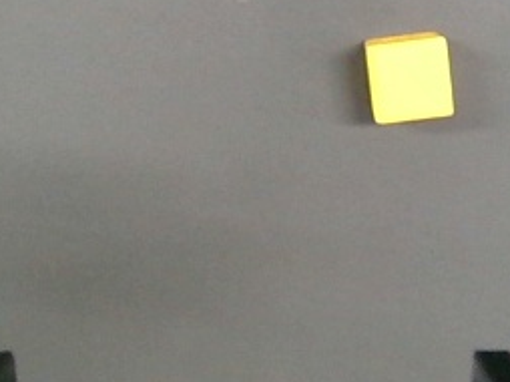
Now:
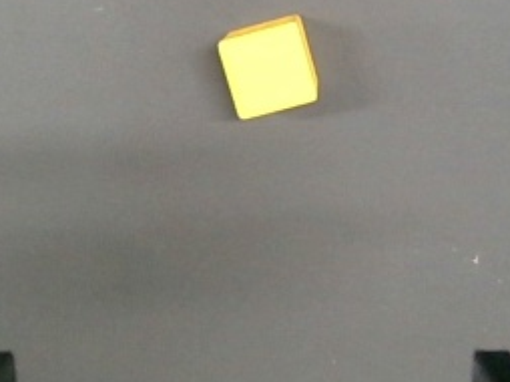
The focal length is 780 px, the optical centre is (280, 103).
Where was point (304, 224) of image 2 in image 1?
[407, 236]
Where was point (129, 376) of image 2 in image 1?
[209, 367]
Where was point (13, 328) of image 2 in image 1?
[101, 303]
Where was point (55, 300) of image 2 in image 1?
[148, 281]
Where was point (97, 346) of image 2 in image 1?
[182, 332]
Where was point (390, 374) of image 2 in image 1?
out of view
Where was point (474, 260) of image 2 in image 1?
out of view
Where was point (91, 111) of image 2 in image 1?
[217, 99]
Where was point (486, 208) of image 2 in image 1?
out of view
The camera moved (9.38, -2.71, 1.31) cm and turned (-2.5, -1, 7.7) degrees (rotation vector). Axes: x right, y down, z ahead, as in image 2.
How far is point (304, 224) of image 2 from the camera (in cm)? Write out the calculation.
Match in image 1: (407, 236)
Lens distortion: small
With the camera's turn undone = (407, 236) rotated by (2.5, 1, -7.7) degrees = (435, 183)
Disparity in x = 435 - 304 = 131 px
Pixels from centre = 435 - 280 = 155 px
Depth = (focal length × move right - pixels from centre × move ahead) / disparity = (780 × 9.38 - 155 × 1.31) / 131 = (7316.4 - 203.05) / 131 = 7113.35 / 131 = 54.3 cm
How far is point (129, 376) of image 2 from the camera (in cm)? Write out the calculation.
Match in image 1: (209, 367)
Lens distortion: small
With the camera's turn undone = (209, 367) rotated by (2.5, 1, -7.7) degrees = (257, 336)
Disparity in x = 257 - 129 = 128 px
Pixels from centre = 257 - 280 = -23 px
Depth = (focal length × move right - pixels from centre × move ahead) / disparity = (780 × 9.38 - (-23) × 1.31) / 128 = (7316.4 - (-30.13)) / 128 = 7346.53 / 128 = 57.4 cm
